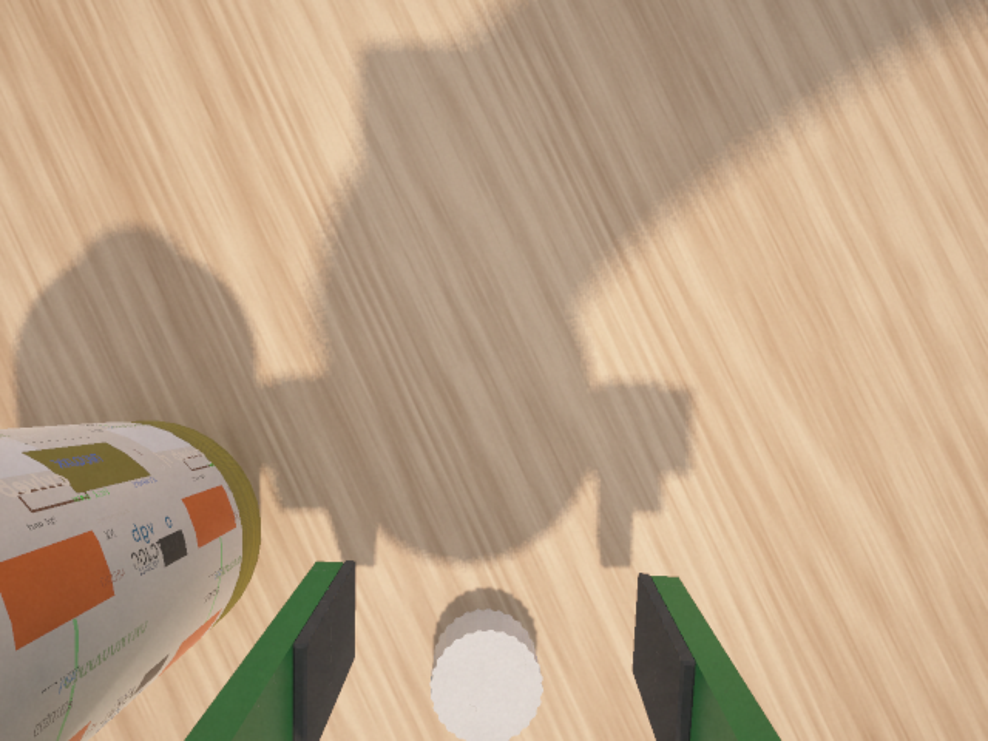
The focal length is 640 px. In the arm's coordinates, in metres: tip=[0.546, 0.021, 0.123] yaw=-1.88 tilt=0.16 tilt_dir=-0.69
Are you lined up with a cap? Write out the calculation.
Cap: at (485, 676)
Where the gripper would land: (488, 572)
Offset right in the picture ~ -0.001 m
Offset up in the picture ~ -0.021 m
Picture right, in the arm's axes = (cos(yaw), sin(yaw)) = (cos(-1.88), sin(-1.88)) = (-0.304, -0.953)
Picture up, in the arm's axes = (-sin(yaw), cos(yaw)) = (0.953, -0.304)
Move = offset right * picture right + offset up * picture up = -0.001 * (-0.304, -0.953) + (-0.021) * (0.953, -0.304) = (-0.020, 0.007) m
Target = tip + move = (0.546, 0.021) + (-0.020, 0.007) = (0.526, 0.028) m
Distance to move = sqrt((-0.020)**2 + 0.007**2) = 0.021 m
Lined up (within 0.02 m)? 0.021 >= 0.02, so no
